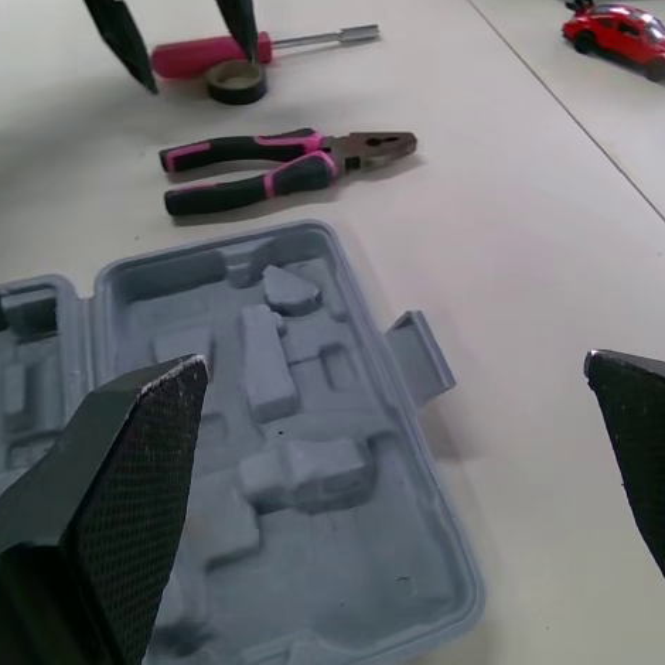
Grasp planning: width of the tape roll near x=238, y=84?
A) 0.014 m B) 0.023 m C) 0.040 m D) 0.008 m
C) 0.040 m
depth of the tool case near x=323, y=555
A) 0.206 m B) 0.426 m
A) 0.206 m
